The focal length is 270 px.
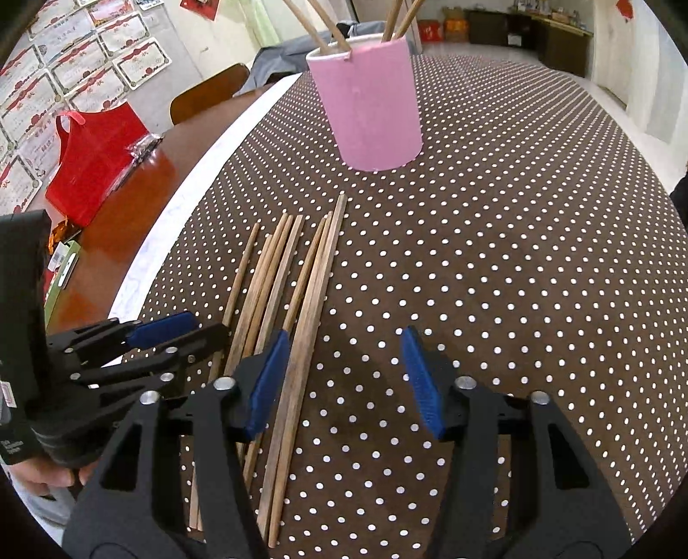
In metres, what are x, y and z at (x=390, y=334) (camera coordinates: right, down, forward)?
(0.026, 0.037, 0.143)

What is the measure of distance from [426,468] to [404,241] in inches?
5.45

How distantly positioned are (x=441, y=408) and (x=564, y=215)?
0.178 m

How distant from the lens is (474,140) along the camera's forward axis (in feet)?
0.707

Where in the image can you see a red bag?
(92, 159)

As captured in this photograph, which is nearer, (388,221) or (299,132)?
(388,221)

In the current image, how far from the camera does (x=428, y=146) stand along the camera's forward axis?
0.738ft

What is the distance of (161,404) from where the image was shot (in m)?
0.061

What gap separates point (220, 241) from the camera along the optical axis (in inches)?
8.95

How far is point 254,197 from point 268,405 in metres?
0.214

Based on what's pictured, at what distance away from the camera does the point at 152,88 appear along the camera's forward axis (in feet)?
2.458

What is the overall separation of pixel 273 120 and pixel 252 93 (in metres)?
0.292

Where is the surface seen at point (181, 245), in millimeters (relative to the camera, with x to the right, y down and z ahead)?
(-173, -23, 246)

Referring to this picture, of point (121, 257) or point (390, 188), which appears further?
point (121, 257)

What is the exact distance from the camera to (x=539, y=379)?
103 mm

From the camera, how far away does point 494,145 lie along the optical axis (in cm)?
20.6

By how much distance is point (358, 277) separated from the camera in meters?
0.169

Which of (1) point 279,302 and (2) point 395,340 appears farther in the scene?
(1) point 279,302
